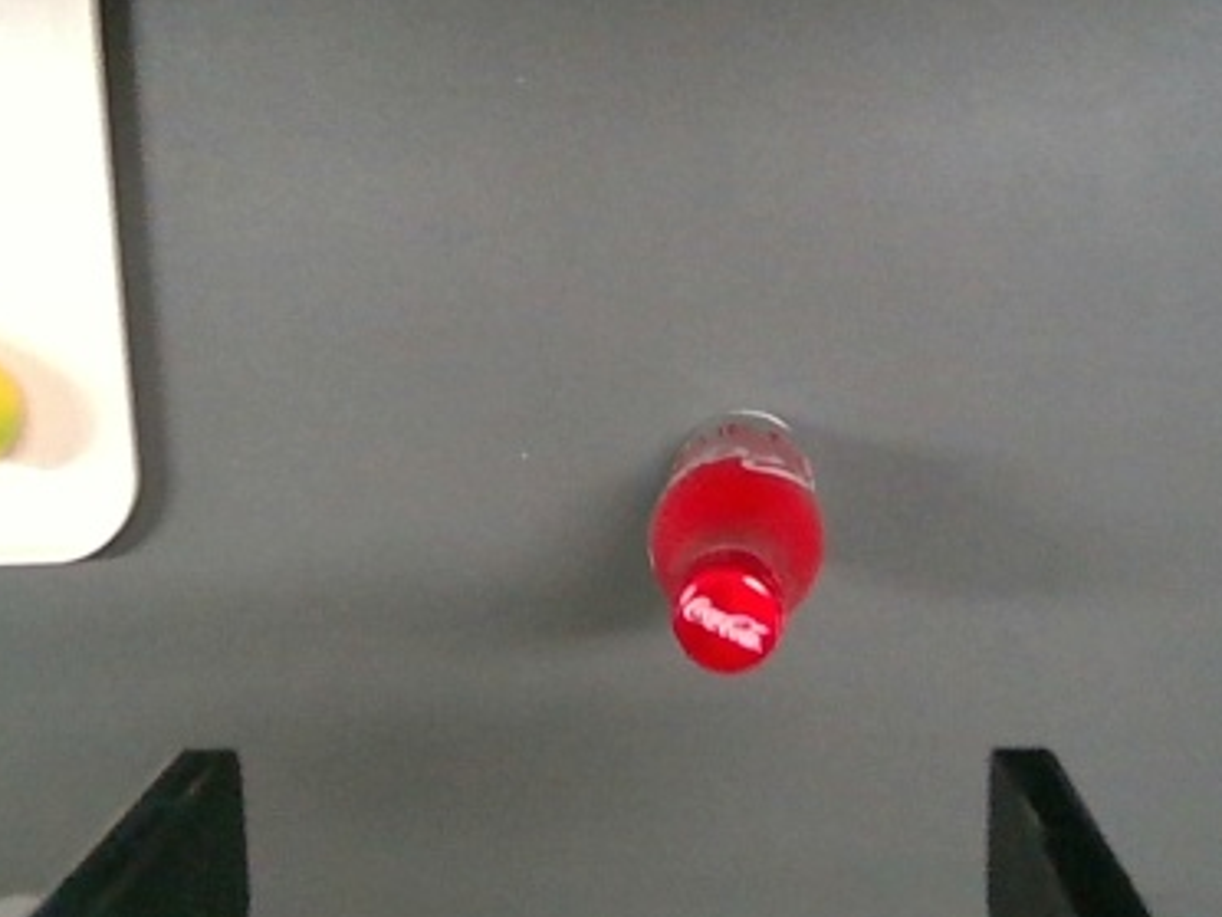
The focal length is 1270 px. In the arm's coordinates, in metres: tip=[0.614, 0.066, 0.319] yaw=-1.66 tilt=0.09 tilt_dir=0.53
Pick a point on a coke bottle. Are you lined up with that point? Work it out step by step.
Coke bottle: pixel (737, 517)
Spot straight below the gripper: (691, 483)
Gap right in the picture ≈ 0.013 m
Gap up in the picture ≈ -0.003 m
Picture right, in the arm's axes = (cos(yaw), sin(yaw)) = (cos(-1.66), sin(-1.66)) = (-0.089, -0.996)
Picture up, in the arm's axes = (-sin(yaw), cos(yaw)) = (0.996, -0.089)
Move = gap right × picture right + gap up × picture up = 0.013 × (-0.089, -0.996) + (-0.003) × (0.996, -0.089) = (-0.004, -0.013) m
New position = tip + move = (0.614, 0.066) + (-0.004, -0.013) = (0.610, 0.053) m
Length of the move = √((-0.004)² + (-0.013)²) = 0.014 m
Lined up (within 0.02 m)? 0.014 < 0.02, so yes
